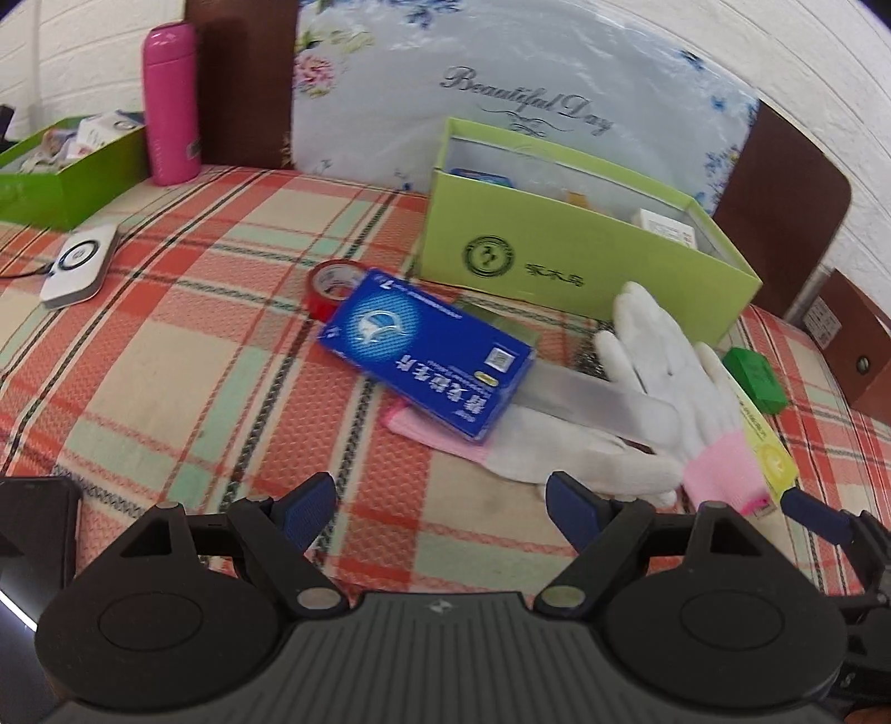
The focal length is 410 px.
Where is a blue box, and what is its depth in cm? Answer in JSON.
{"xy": [425, 359], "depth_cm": 21.1}
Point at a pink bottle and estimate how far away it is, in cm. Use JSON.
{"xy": [169, 106], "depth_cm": 29.8}
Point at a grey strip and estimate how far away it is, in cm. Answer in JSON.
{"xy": [602, 399], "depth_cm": 21.8}
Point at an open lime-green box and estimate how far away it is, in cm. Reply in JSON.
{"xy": [585, 254], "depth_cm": 26.7}
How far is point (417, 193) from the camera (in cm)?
41.3
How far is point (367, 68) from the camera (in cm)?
32.0
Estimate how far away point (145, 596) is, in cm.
5.0
